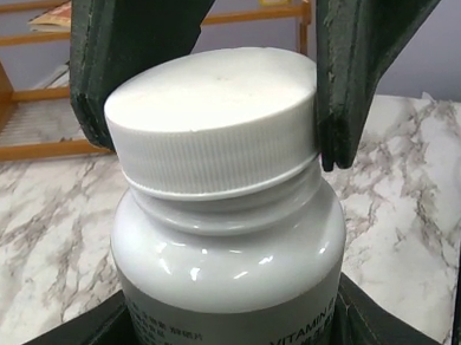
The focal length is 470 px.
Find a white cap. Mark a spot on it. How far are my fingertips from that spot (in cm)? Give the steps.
Where the fingertips would meet: at (240, 282), depth ≈ 14.9 cm
White cap: at (213, 124), depth ≈ 6.7 cm
Ahead = object depth - fingertip depth = 6.7 - 14.9 = -8.2 cm
Right of the fingertips ≈ 0.0 cm
Down from the fingertips ≈ -3.3 cm
Distance = √(ahead² + right² + down²) = √((-8.2)² + 0.0² + (-3.3)²) = 8.8 cm
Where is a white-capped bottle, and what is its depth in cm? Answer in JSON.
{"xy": [228, 235], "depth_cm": 7.8}
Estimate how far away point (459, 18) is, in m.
0.641
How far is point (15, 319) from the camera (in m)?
0.448
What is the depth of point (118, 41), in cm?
8.5
